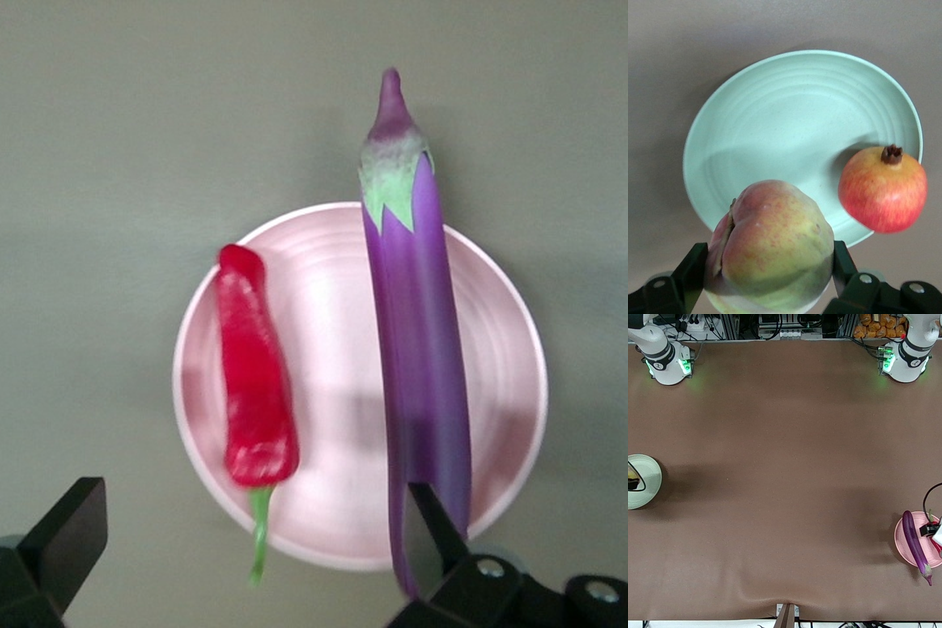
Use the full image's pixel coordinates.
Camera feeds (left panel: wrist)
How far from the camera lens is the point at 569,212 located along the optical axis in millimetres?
273

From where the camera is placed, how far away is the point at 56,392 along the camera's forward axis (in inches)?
13.01

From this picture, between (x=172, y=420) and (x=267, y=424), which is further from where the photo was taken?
(x=172, y=420)

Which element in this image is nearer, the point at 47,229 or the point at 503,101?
the point at 503,101

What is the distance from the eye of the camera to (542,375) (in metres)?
0.255

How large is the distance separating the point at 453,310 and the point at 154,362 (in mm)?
187

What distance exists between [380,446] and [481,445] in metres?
0.054

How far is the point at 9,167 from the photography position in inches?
12.83

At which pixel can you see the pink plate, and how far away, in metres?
(323,327), 0.294 metres

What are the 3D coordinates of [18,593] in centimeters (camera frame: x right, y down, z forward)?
(-5.3, 5.0, 8.7)

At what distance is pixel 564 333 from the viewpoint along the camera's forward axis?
0.909 feet

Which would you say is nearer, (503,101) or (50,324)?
(503,101)

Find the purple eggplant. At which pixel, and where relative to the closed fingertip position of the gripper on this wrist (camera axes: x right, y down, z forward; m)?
(422, 341), offset (0.067, -0.052, 0.070)

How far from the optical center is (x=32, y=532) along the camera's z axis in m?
0.114

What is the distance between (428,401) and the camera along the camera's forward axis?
0.235 metres

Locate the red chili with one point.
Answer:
[254, 381]

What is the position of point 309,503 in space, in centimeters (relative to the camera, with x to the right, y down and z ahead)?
(-0.3, 11.1, 29.5)

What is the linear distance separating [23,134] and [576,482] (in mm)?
396

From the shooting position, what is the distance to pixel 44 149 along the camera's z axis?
1.054ft

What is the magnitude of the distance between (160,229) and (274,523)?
189mm
